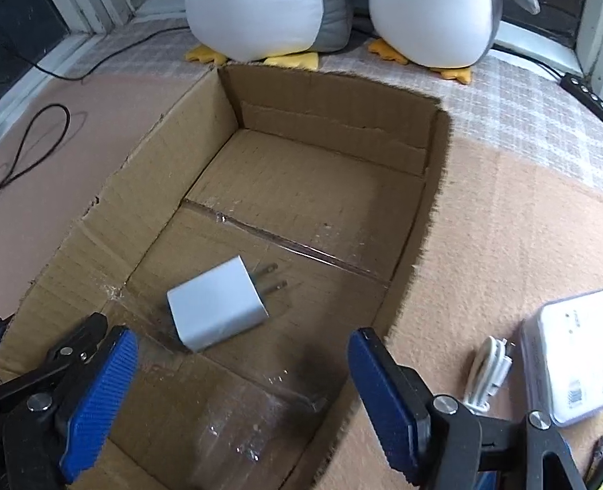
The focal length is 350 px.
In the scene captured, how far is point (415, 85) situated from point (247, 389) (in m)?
0.283

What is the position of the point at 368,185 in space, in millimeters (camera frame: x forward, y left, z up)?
(231, -45, 39)

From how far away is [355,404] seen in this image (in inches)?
4.62

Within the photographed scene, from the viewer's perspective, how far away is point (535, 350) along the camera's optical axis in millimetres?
159

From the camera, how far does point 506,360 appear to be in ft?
0.513

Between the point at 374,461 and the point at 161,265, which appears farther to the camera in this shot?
the point at 161,265

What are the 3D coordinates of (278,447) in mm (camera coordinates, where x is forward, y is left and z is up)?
(161, 8, -103)

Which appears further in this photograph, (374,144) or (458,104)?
(458,104)

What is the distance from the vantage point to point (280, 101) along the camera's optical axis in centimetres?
24.0

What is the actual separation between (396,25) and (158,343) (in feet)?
1.035

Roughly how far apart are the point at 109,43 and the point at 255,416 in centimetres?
56.6

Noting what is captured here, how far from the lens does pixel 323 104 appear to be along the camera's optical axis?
22.5 cm

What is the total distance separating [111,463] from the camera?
14.5 cm

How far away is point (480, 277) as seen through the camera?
0.655ft

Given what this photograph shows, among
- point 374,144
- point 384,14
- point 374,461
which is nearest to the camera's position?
point 374,461

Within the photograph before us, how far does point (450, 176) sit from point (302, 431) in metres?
0.191

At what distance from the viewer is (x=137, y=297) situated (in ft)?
0.701

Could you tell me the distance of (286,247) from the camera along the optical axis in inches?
8.57

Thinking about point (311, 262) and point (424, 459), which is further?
point (311, 262)

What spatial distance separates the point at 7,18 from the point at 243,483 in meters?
0.663

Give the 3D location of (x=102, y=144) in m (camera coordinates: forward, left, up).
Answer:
(0.302, 0.194, 0.101)

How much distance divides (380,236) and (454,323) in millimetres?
69

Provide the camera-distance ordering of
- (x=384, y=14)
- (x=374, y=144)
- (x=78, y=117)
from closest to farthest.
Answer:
1. (x=374, y=144)
2. (x=384, y=14)
3. (x=78, y=117)
